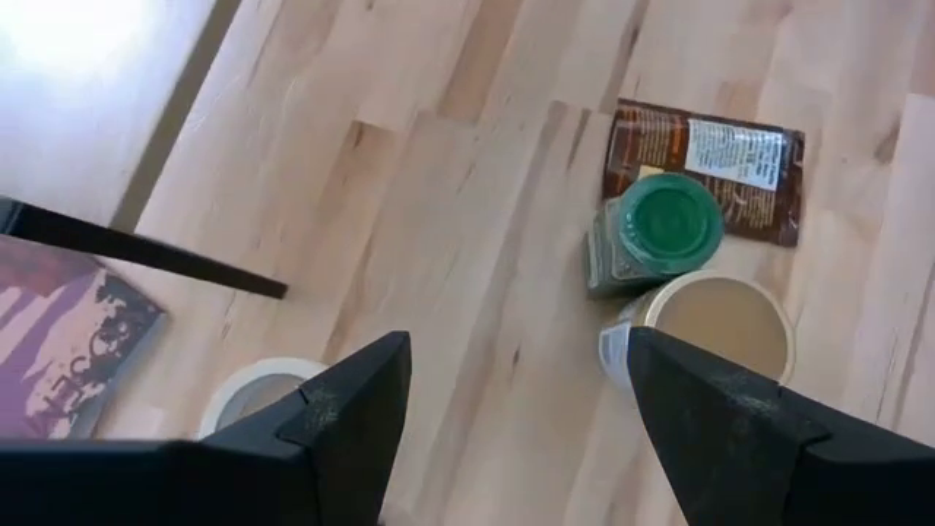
Input: Tell the distance of the fingers tips to the green-lidded jar at <665, 227>. Report lengths in cm. Tell me briefly.
Output: About 11.9 cm from the green-lidded jar at <665, 227>.
